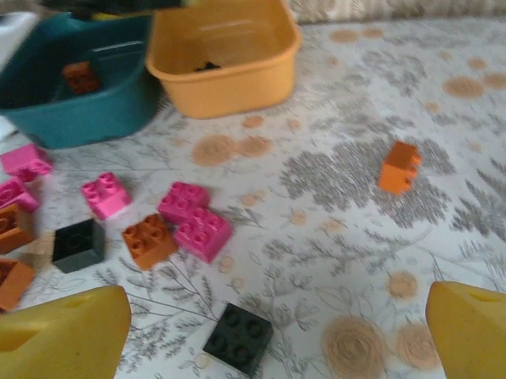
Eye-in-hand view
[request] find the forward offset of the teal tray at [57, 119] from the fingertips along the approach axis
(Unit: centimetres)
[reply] 24.8 cm
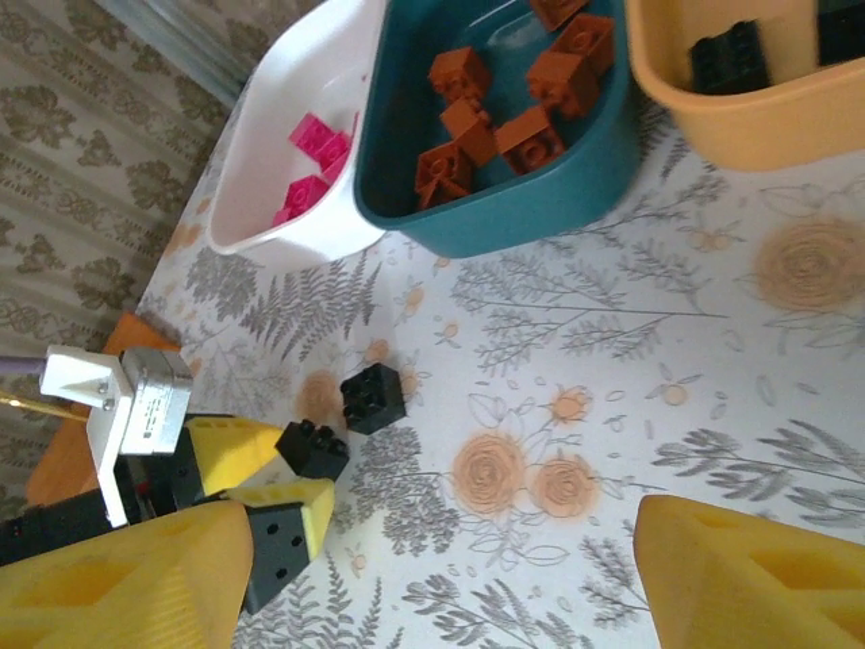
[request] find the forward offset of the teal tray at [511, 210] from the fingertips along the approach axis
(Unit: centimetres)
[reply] 19.2 cm
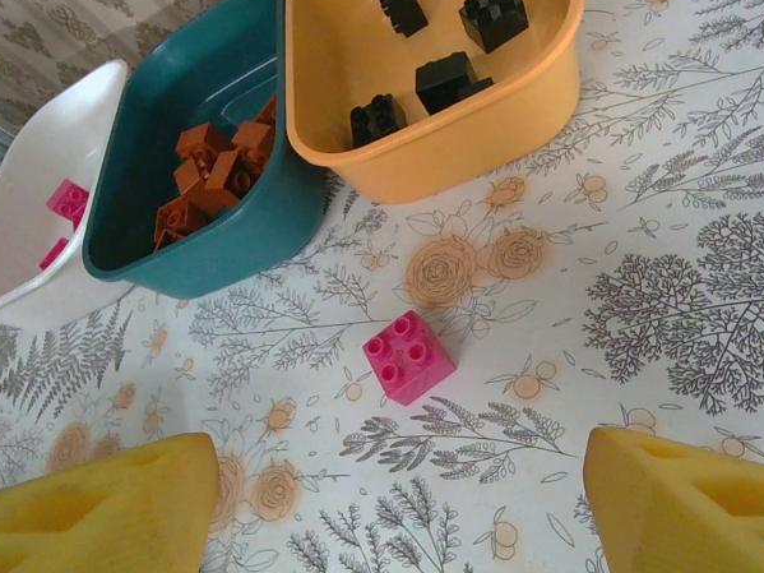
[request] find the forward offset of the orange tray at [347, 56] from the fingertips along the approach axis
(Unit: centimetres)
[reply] 34.8 cm
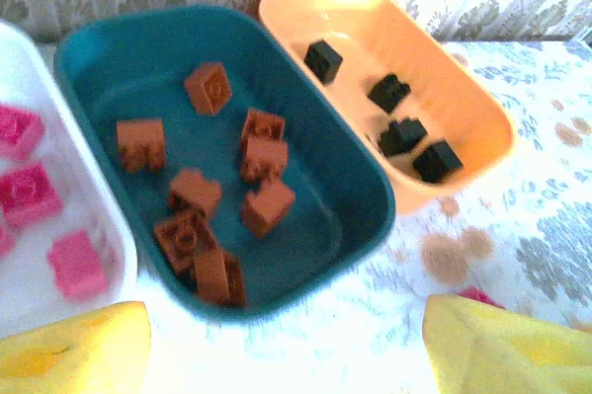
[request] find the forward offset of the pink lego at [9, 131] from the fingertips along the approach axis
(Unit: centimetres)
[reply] 18.1 cm
